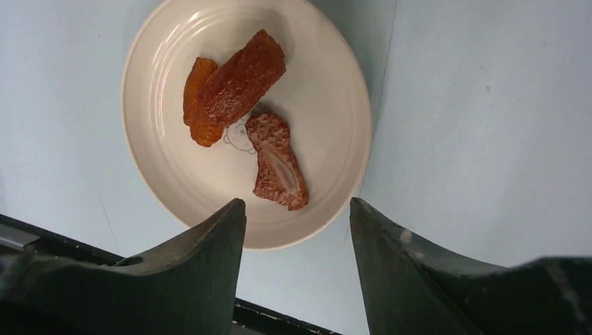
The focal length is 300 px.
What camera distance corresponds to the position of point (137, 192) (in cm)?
29.6

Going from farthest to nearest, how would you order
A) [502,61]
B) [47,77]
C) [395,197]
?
[47,77]
[395,197]
[502,61]

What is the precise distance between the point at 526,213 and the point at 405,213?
8.0 centimetres

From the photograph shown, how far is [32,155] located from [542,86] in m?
0.461

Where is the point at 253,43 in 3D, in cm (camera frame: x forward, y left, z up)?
(19.9, 3.0, 8.3)

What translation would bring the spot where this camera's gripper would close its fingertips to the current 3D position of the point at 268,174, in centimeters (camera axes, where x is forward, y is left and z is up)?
(8.7, 2.3, 1.3)

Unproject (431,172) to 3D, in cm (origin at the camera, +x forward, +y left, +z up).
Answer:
(21.5, -9.6, -0.2)

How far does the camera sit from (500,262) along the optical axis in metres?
0.220

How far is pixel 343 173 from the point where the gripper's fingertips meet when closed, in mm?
87

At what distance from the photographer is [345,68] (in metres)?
0.209

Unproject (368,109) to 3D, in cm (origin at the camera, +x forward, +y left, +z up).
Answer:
(19.8, -4.6, 3.9)

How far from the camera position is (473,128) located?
0.655ft

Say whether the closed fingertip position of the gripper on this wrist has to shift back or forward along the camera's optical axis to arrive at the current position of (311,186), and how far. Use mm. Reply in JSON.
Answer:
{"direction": "forward", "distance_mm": 92}

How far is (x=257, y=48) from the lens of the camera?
0.648ft

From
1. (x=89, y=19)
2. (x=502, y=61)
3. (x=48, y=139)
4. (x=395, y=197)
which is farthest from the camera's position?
(x=48, y=139)

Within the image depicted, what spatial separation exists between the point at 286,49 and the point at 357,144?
0.284 feet

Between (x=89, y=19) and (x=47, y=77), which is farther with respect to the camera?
(x=47, y=77)

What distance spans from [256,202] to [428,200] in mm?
138

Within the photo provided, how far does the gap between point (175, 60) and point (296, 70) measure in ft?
0.337

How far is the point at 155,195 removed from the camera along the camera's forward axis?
0.257 meters

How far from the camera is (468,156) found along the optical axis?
0.675 feet

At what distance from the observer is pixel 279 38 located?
21.6 cm

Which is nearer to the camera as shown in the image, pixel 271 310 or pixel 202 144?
pixel 202 144

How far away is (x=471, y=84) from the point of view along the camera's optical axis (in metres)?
0.193

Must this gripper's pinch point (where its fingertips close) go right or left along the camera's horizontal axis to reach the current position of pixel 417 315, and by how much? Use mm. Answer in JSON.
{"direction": "right", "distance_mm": 27}

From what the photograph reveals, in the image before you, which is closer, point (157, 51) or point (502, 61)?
point (502, 61)

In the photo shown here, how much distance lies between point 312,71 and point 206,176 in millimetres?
131
